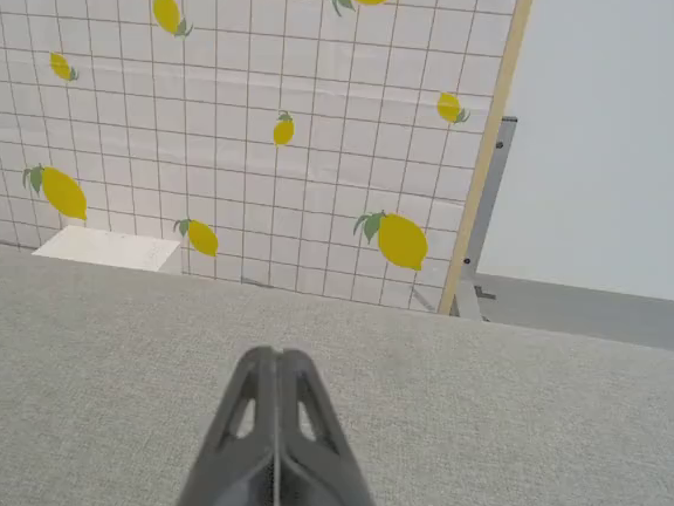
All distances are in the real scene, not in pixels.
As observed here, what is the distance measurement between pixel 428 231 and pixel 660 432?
0.586m

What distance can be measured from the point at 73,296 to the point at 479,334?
300 millimetres

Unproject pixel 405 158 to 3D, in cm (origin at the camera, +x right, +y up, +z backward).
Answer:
(9.7, 13.5, -88.5)

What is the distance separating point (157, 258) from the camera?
3.072 ft

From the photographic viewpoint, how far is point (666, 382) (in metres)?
0.414

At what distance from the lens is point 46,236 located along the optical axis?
3.320 feet

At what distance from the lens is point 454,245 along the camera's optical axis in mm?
931

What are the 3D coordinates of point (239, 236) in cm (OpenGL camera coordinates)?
(-16.3, 2.8, -96.8)

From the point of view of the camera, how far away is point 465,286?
1121mm

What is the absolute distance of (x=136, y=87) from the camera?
880mm

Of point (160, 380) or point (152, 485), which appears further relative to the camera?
point (160, 380)

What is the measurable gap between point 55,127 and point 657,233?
3.368ft

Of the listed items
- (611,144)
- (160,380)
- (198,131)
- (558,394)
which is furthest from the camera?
(611,144)

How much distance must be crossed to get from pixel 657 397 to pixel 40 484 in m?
0.375

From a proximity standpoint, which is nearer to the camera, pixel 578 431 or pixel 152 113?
pixel 578 431

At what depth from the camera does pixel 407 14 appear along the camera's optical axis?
2.645 feet

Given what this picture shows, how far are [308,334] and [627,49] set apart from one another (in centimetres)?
79.3

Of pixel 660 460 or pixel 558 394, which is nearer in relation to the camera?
pixel 660 460

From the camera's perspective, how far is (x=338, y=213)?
36.66 inches

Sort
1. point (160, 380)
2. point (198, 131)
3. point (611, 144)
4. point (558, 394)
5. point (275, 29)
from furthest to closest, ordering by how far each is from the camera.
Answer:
point (611, 144) → point (198, 131) → point (275, 29) → point (558, 394) → point (160, 380)

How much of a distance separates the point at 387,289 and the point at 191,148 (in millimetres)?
392

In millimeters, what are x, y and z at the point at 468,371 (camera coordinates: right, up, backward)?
(85, -78, -388)

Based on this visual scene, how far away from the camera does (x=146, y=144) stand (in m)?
0.916
